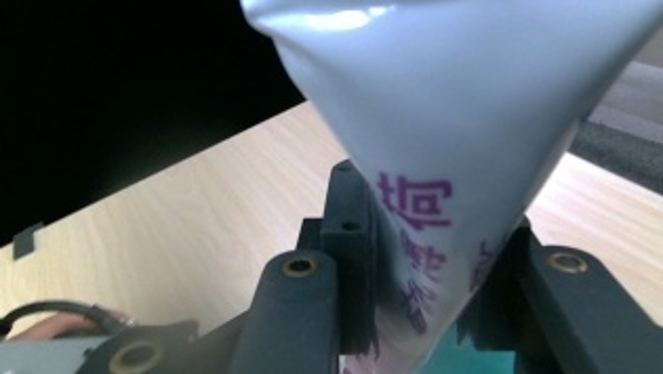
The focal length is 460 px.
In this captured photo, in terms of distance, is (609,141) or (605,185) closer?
(605,185)

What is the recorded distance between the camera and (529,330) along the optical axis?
0.075 meters

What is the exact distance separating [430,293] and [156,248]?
0.476 meters

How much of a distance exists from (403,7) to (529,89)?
0.017 metres

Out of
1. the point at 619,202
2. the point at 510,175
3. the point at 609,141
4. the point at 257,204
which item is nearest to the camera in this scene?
the point at 510,175

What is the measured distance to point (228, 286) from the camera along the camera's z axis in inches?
17.41

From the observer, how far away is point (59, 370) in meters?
0.230

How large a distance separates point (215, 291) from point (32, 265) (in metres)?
0.231

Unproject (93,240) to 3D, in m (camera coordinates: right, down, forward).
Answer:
(-0.265, 0.059, 0.536)

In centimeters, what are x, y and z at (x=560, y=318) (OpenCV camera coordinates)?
(3.1, 1.8, 6.0)

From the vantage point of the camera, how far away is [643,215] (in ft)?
1.324

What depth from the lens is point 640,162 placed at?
55.08 inches

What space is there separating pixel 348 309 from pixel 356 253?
0.036 feet

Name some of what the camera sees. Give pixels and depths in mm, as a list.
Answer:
- white tube (470, 114): 51 mm

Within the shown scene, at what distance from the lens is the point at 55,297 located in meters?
0.481

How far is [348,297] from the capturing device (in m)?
0.080

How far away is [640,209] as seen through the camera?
410mm

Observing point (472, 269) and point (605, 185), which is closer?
point (472, 269)
